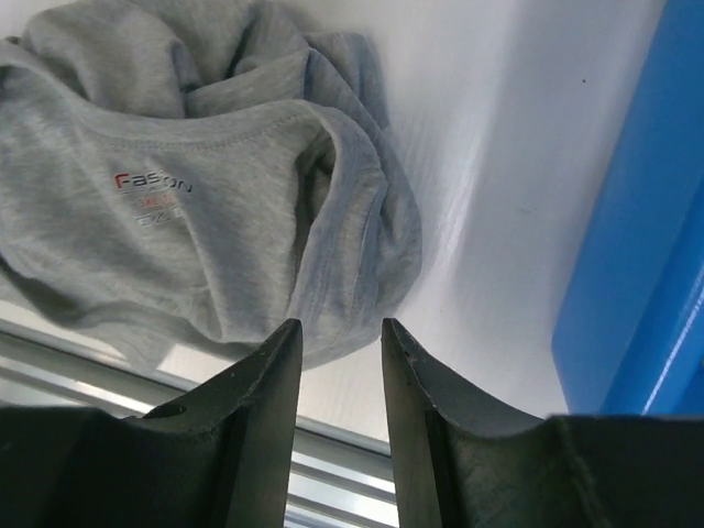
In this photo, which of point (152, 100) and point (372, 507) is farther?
point (372, 507)

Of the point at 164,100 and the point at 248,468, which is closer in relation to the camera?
the point at 248,468

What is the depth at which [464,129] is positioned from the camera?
0.719ft

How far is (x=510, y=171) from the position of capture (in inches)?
8.79

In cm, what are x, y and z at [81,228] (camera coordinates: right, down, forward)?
(-11.8, -1.7, 18.6)

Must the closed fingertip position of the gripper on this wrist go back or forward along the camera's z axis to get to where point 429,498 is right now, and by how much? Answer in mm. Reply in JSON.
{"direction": "back", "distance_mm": 82}

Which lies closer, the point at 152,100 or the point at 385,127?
the point at 152,100

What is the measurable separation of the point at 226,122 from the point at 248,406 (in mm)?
130

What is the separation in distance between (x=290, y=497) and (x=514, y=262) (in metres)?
0.233

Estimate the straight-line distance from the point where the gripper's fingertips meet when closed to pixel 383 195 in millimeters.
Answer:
73

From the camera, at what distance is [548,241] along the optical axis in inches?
9.18

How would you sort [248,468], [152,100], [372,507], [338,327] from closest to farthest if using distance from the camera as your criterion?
1. [248,468]
2. [152,100]
3. [338,327]
4. [372,507]

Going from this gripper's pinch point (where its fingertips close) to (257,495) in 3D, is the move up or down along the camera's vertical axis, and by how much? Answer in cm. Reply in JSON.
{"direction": "down", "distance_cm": 2.0}

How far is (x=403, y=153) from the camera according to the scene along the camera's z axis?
227 mm

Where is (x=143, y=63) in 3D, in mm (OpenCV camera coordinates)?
(-91, -89, 185)

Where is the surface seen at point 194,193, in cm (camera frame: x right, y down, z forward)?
(-6.5, -3.1, 17.8)

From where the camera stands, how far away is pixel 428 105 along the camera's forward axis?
0.217m

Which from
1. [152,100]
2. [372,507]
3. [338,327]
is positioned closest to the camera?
[152,100]

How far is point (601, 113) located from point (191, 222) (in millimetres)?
199

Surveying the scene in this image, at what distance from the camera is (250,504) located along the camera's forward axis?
0.070m

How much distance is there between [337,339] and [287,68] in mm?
126

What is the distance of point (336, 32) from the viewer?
0.211 m

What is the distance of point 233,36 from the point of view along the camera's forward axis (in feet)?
0.644

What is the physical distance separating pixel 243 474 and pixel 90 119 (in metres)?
0.163

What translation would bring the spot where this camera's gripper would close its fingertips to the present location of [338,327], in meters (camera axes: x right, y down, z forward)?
(-0.003, 0.009, 0.059)

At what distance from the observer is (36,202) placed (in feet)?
0.613

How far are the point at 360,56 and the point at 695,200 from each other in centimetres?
14.9
